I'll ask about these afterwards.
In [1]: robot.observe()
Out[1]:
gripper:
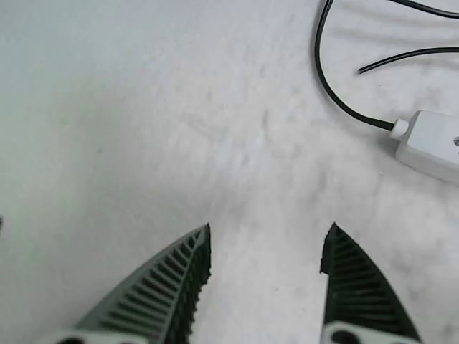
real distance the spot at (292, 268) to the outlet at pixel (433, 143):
89 mm
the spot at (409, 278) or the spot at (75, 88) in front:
the spot at (409, 278)
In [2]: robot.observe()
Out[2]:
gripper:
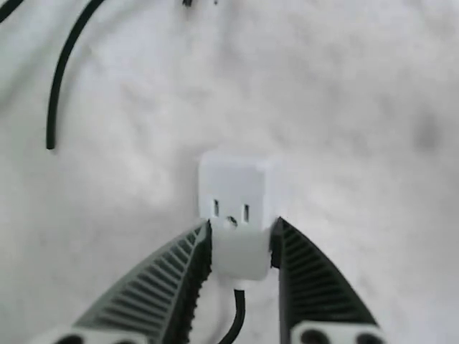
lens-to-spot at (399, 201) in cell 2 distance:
125 mm
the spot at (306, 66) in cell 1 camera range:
186 mm
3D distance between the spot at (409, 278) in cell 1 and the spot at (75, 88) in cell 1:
209 mm
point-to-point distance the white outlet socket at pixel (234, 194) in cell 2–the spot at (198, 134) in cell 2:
26 mm
